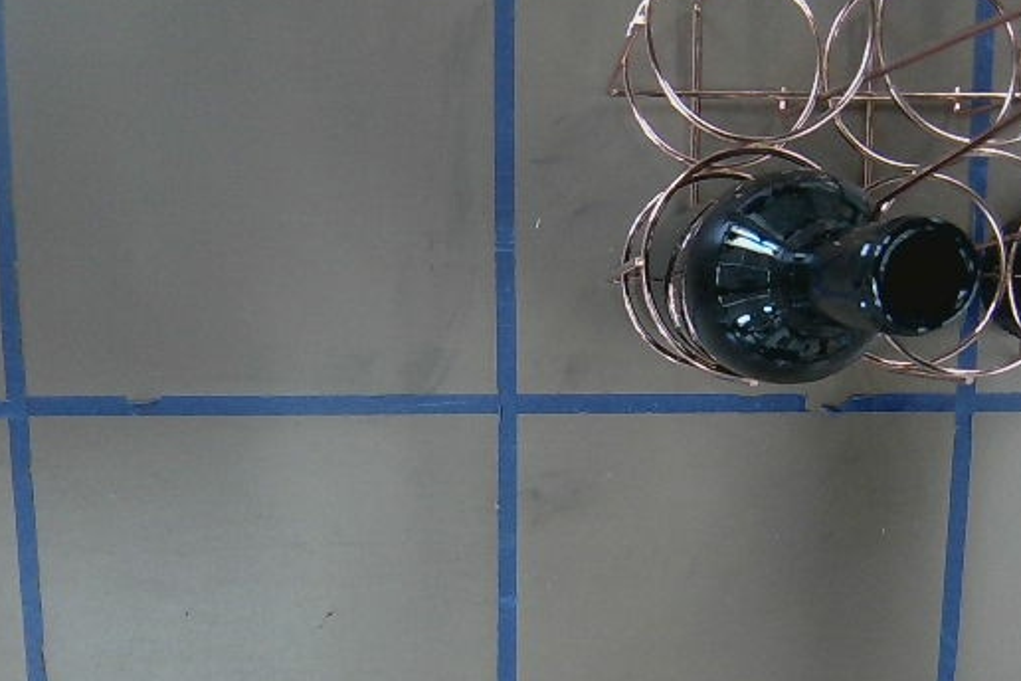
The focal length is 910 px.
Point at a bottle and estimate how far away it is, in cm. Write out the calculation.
Position in the image: (788, 270)
Edges: (780, 173), (859, 354)
Size in pixels = sqrt((859 - 780)^2 + (354 - 173)^2) = 197 px
Physical size ≈ 6.5 cm
Depth = focal length * physical size / size in pixels = 910 * 6.5 / 197 = 30.0 cm
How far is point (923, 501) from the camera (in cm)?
48.1
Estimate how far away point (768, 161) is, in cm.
45.3
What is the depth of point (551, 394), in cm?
46.6
